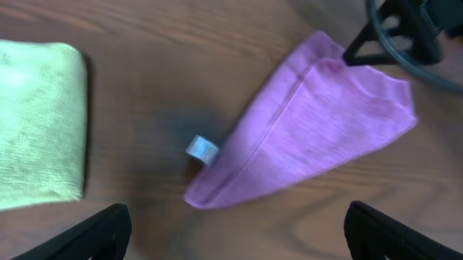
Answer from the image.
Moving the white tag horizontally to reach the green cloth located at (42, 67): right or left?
left
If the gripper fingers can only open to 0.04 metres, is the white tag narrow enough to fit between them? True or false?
true
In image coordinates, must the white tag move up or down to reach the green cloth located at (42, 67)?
up
